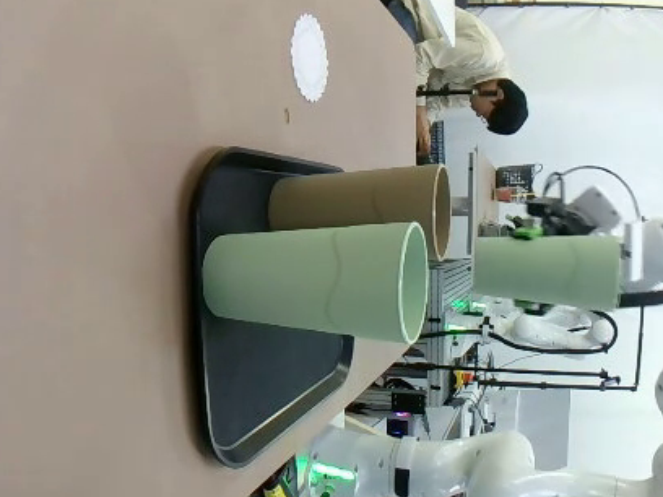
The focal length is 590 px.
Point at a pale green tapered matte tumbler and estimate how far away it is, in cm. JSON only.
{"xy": [355, 281], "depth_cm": 37.0}
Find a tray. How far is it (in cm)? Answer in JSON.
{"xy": [260, 374], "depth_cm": 54.0}
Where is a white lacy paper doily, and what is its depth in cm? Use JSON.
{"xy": [307, 38], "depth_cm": 58.1}
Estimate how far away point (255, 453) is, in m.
0.495
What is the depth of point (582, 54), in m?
3.074
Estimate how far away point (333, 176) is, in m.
0.488
